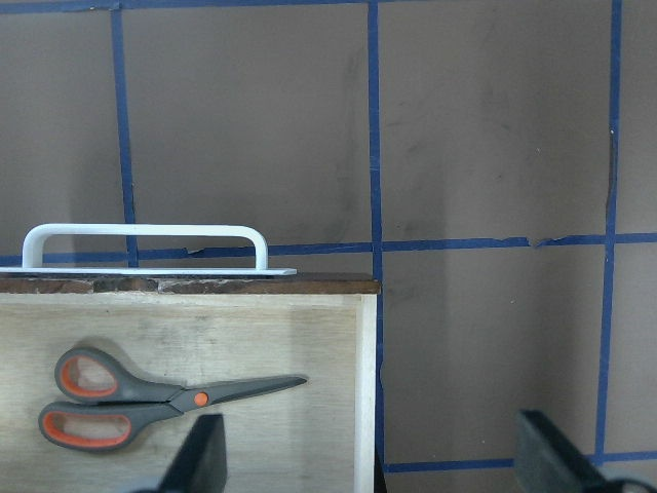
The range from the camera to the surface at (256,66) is 18.0 inches.
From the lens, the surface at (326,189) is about 18.6 inches away.
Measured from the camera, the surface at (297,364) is 14.6 inches away.
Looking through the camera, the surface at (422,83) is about 18.3 inches away.
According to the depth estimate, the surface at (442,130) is 18.5 inches from the camera.
